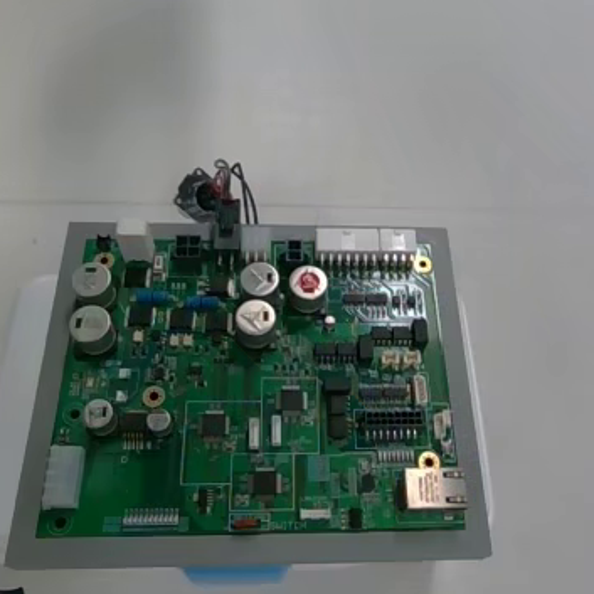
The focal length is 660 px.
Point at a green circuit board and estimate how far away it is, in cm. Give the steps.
Pixel: (359, 409)
Edges: (62, 388), (447, 380)
Apparent size = sqrt((447 - 62)^2 + (388 - 380)^2) = 385 px
Physical size: about 17.0 cm
Depth = focal length * physical size / apparent size = 660 * 17.0 / 385 = 29.1 cm
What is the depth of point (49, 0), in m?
0.628
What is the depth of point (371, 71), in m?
0.610
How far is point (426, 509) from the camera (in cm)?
26.3
